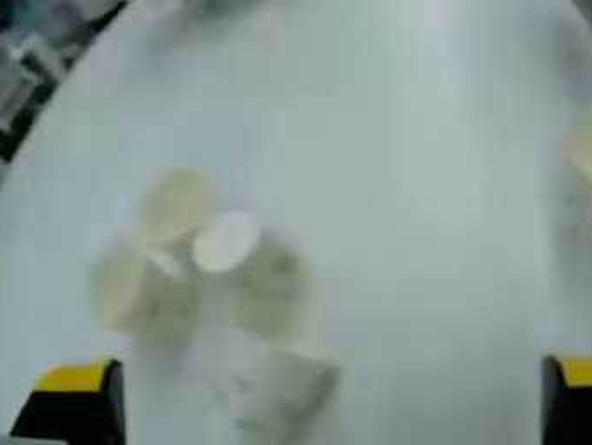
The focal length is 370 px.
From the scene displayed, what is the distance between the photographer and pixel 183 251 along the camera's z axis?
0.840 feet

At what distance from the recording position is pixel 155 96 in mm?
554

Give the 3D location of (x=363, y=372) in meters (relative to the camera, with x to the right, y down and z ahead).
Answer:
(0.046, 0.107, 0.244)

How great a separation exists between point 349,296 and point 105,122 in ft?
1.796

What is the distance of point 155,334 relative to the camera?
0.918 feet

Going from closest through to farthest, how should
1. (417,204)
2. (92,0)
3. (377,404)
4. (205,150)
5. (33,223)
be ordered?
(377,404), (417,204), (205,150), (33,223), (92,0)

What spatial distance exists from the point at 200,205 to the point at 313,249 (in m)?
0.100

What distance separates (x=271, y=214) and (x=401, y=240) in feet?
0.401

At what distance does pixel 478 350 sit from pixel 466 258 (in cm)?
7.0

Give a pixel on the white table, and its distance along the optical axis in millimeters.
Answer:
(426, 126), 328 millimeters

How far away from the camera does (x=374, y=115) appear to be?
0.358 meters

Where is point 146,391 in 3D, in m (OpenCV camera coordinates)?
(-0.139, 0.156, 0.296)

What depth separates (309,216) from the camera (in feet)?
1.066

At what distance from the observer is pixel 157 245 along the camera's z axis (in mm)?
258

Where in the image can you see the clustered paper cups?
(209, 280)

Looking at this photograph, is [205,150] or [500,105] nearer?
[500,105]

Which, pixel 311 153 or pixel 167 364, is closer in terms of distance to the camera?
pixel 167 364

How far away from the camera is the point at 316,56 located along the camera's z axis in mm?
445

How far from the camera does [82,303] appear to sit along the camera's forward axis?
0.383 m
